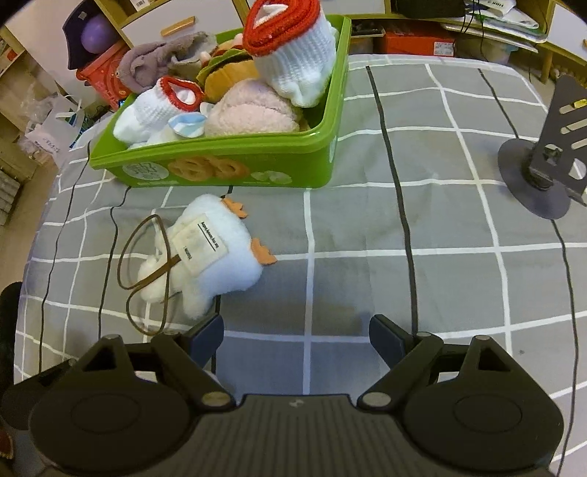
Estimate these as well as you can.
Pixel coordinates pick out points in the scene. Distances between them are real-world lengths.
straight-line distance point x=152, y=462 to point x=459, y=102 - 32.3cm
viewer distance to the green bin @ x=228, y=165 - 19.9cm
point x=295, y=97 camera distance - 16.6cm
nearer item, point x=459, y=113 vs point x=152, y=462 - point x=152, y=462
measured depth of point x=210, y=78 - 21.5cm
